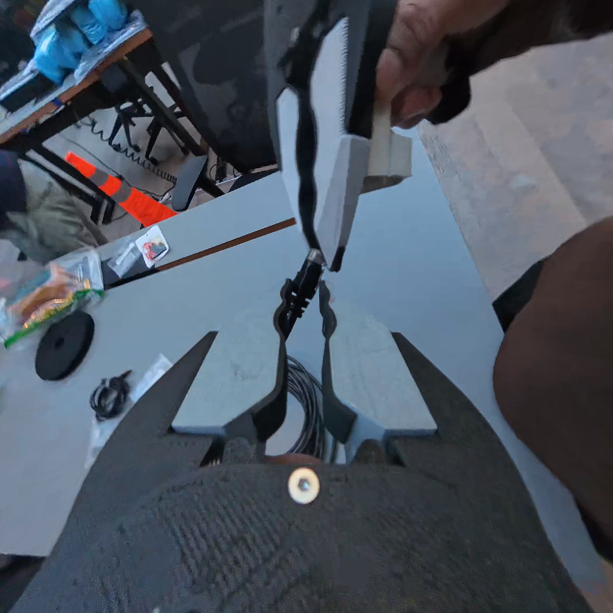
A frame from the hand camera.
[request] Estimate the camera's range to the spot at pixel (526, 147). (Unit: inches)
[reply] 46.9 in.
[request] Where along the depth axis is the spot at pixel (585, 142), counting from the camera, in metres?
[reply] 1.109 m.
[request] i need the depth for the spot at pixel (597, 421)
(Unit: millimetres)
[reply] 214 mm.
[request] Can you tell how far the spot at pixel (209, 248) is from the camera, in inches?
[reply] 25.0 in.
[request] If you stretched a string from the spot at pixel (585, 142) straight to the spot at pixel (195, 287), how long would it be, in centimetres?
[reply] 168.5 cm.
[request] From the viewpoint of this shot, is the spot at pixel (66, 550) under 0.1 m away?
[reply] Yes.
